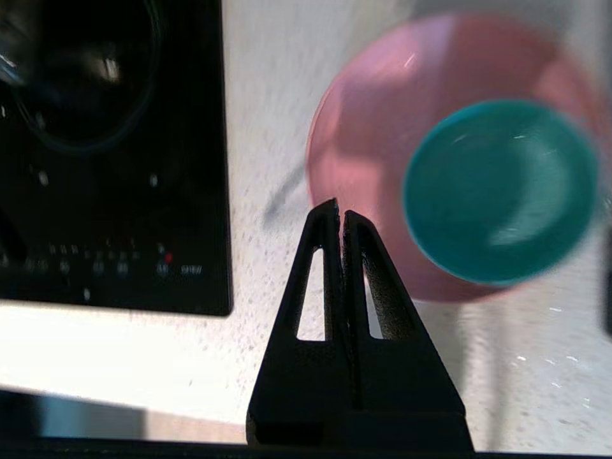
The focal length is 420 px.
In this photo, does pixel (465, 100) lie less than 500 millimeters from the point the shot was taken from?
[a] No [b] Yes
[b]
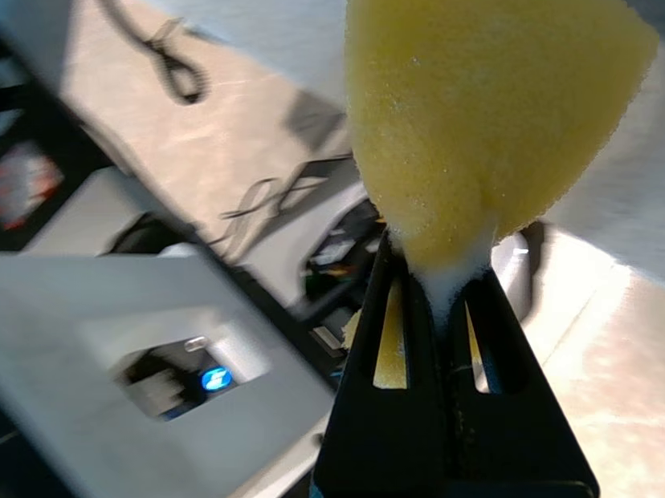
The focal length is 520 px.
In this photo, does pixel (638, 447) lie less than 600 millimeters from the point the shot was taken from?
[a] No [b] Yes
[a]
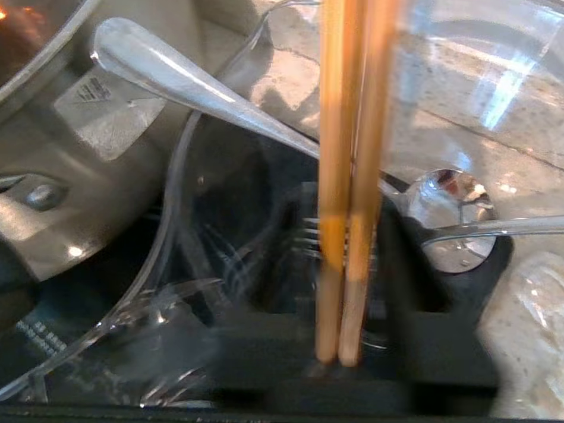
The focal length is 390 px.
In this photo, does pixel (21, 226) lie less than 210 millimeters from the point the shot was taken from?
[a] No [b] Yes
[b]
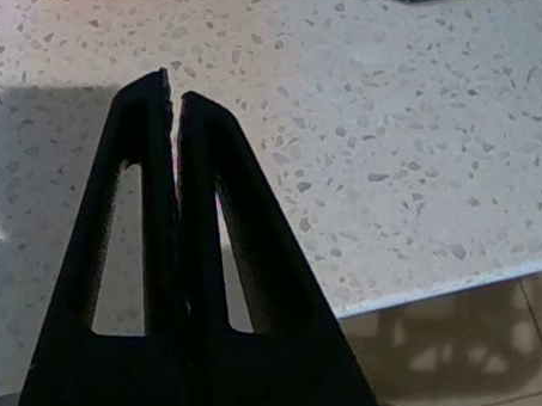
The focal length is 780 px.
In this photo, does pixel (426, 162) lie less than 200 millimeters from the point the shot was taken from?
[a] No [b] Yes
[a]
